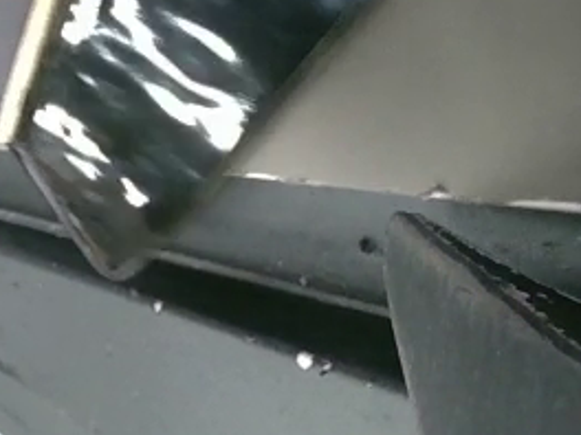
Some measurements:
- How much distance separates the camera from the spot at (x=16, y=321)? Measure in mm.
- ~311 mm
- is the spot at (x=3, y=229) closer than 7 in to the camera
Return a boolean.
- false
